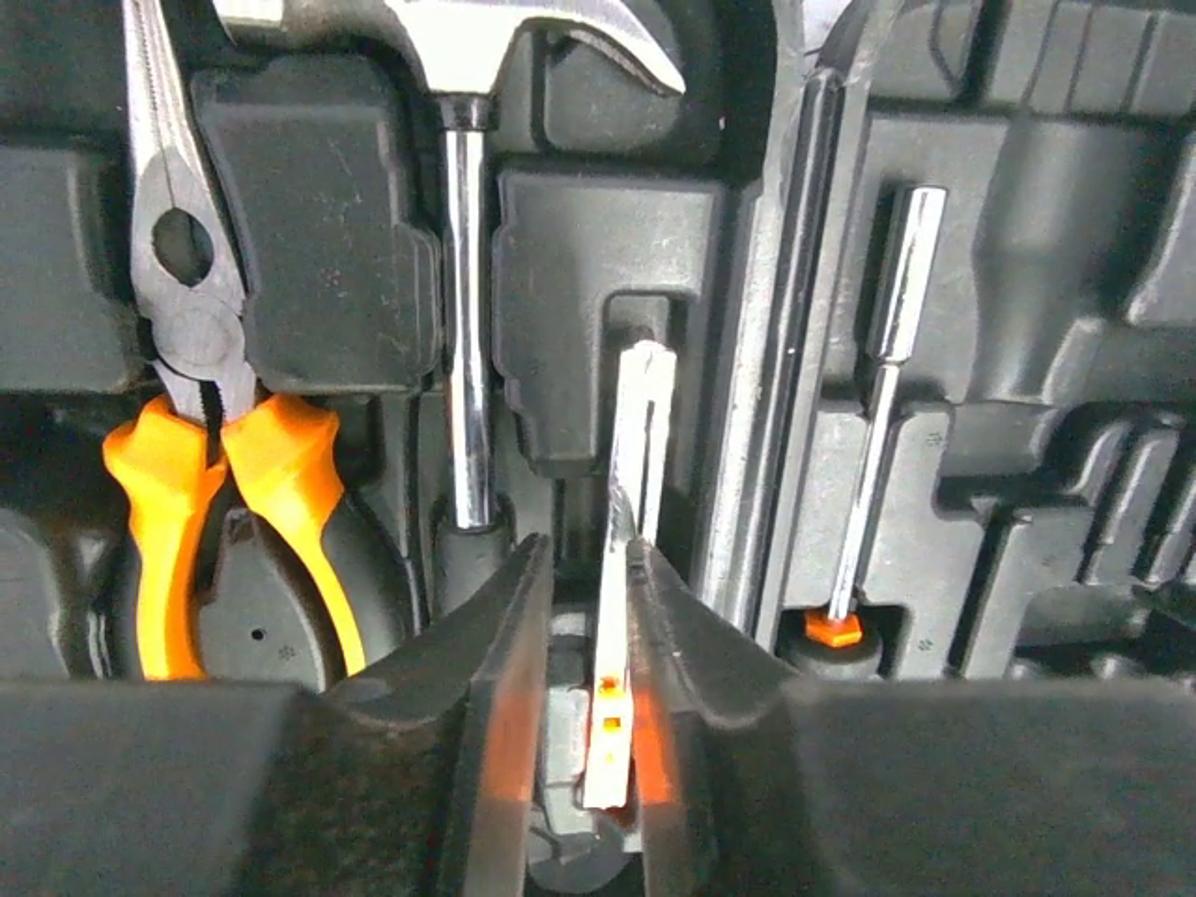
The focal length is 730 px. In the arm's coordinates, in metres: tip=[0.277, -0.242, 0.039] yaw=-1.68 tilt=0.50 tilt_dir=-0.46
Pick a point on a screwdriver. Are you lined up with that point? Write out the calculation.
Screwdriver: pixel (920, 206)
Going straight down, the gripper lands at: (575, 519)
Error right in the image ~ 0.066 m
Error up in the image ~ 0.066 m
Image right, in the arm's axes = (cos(yaw), sin(yaw)) = (cos(-1.68), sin(-1.68)) = (-0.109, -0.994)
Image up, in the arm's axes = (-sin(yaw), cos(yaw)) = (0.994, -0.109)
Move = error right * image right + error up * image up = 0.066 * (-0.109, -0.994) + 0.066 * (0.994, -0.109) = (0.058, -0.073) m
Goal = tip + move = (0.277, -0.242) + (0.058, -0.073) = (0.335, -0.315) m
Distance to move = sqrt(0.058**2 + (-0.073)**2) = 0.093 m
Lined up (within 0.02 m)? 0.093 >= 0.02, so no
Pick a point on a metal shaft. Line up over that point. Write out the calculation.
Metal shaft: pixel (468, 238)
Going straight down, the gripper lands at: (575, 519)
Error right in the image ~ -0.019 m
Error up in the image ~ 0.062 m
Image right, in the arm's axes = (cos(yaw), sin(yaw)) = (cos(-1.68), sin(-1.68)) = (-0.109, -0.994)
Image up, in the arm's axes = (-sin(yaw), cos(yaw)) = (0.994, -0.109)
Move = error right * image right + error up * image up = -0.019 * (-0.109, -0.994) + 0.062 * (0.994, -0.109) = (0.064, 0.012) m
Goal = tip + move = (0.277, -0.242) + (0.064, 0.012) = (0.341, -0.230) m
Distance to move = sqrt(0.064**2 + 0.012**2) = 0.065 m
Lined up already (within 0.02 m)? 0.065 >= 0.02, so no
